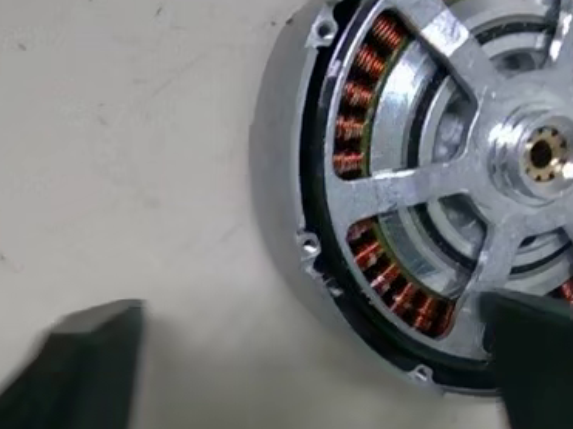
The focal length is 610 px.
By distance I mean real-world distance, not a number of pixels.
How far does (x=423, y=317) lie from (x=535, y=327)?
0.025 meters

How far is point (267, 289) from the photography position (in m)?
0.120

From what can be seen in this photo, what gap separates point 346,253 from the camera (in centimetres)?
10.2

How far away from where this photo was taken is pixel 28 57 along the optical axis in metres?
0.107

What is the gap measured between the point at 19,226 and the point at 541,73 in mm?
95

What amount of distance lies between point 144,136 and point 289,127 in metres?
0.029

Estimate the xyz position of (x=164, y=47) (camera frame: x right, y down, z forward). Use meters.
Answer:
(-0.023, -0.031, 0.114)

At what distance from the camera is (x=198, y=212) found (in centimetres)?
11.6

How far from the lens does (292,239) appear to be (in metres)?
0.110

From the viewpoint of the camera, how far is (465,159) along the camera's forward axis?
0.105m

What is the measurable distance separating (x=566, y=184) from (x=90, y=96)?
8.7cm

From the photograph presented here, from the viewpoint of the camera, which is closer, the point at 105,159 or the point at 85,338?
the point at 85,338

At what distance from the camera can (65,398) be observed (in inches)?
2.64

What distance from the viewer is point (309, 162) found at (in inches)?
4.07

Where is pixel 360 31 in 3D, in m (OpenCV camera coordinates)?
(0.012, -0.030, 0.103)

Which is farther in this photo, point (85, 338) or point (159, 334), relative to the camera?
point (159, 334)

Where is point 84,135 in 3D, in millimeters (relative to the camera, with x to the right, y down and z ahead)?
(-37, -15, 111)

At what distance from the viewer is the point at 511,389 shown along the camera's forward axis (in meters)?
0.092
